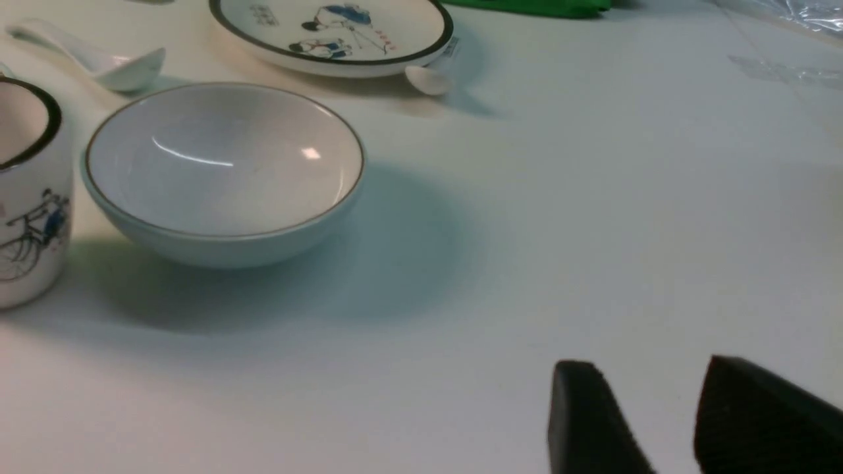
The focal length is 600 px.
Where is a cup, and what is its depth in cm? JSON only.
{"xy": [36, 163], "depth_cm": 21.8}
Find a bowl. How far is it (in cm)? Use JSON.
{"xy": [224, 163], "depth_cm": 34.7}
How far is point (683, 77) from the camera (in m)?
0.544
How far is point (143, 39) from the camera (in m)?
0.442
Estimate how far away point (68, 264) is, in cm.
28.1
